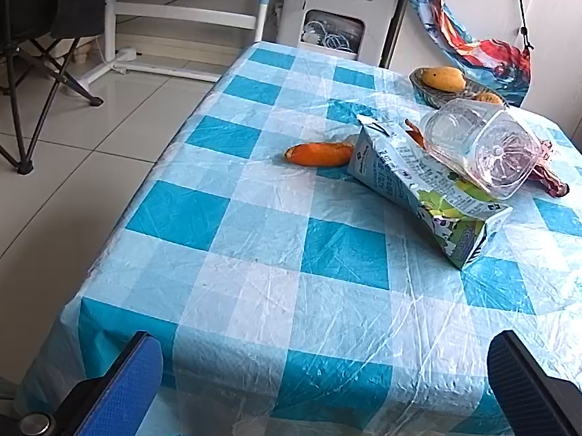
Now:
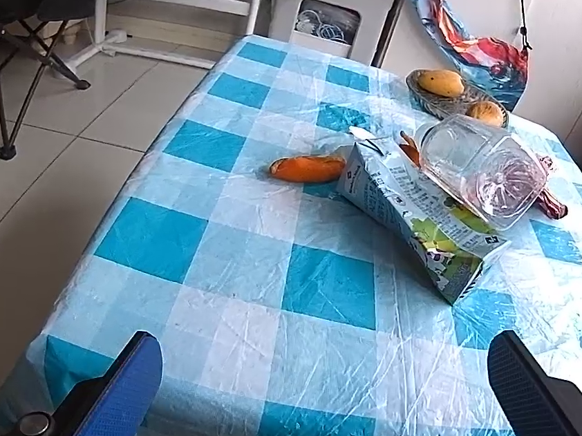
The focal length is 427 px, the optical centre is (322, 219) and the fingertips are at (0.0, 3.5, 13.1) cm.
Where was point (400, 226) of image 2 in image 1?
[408, 199]
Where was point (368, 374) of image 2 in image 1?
[383, 327]
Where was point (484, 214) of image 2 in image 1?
[485, 184]
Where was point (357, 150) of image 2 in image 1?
[364, 133]
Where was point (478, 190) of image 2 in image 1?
[478, 161]
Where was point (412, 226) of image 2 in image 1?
[418, 196]
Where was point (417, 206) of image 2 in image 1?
[422, 180]
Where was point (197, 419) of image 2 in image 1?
[224, 369]
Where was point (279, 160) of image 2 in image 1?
[293, 147]
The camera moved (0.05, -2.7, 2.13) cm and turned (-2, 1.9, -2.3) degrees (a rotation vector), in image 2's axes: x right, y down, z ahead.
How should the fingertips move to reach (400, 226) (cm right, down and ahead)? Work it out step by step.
In image 1: (408, 199)
Lens distortion: small
Without the rotation = (408, 199) rotated by (2, -1.9, 2.3) degrees = (395, 187)
Disparity in y = 187 - 226 = -39 px
Pixels from centre = 187 - 219 = -32 px
Depth = (focal length * move down - pixels from centre * move ahead) / disparity = (427 * (-2.7) - (-32) * 2.13) / (-39) = (-1152.9 - (-68.16)) / (-39) = -1084.74 / (-39) = 27.8 cm
Right of the camera = (x - centre x) * depth / focal length = (400 - 322) * 27.8 / 427 = 5.1 cm
Down from the camera = (y - centre y) * depth / focal length = (226 - 219) * 27.8 / 427 = 0.5 cm
Offset = (right, down, depth) - fingertips = (5.1, 0.5, 27.8) - (0.0, 3.5, 13.1) = (5.1, -3.0, 14.7) cm
Is that point where the fingertips would close? no
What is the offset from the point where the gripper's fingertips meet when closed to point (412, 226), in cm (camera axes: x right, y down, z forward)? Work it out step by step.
In image 1: (418, 196)
Lens distortion: small
Without the rotation = (418, 196) rotated by (2, -1.9, 2.3) degrees = (405, 185)
Disparity in y = 185 - 226 = -41 px
Pixels from centre = 185 - 219 = -34 px
Depth = (focal length * move down - pixels from centre * move ahead) / disparity = (427 * (-2.7) - (-34) * 2.13) / (-41) = (-1152.9 - (-72.42)) / (-41) = -1080.48 / (-41) = 26.4 cm
Right of the camera = (x - centre x) * depth / focal length = (412 - 322) * 26.4 / 427 = 5.6 cm
Down from the camera = (y - centre y) * depth / focal length = (226 - 219) * 26.4 / 427 = 0.4 cm
Offset = (right, down, depth) - fingertips = (5.6, 0.4, 26.4) - (0.0, 3.5, 13.1) = (5.6, -3.1, 13.3) cm
Is that point where the fingertips would close? no
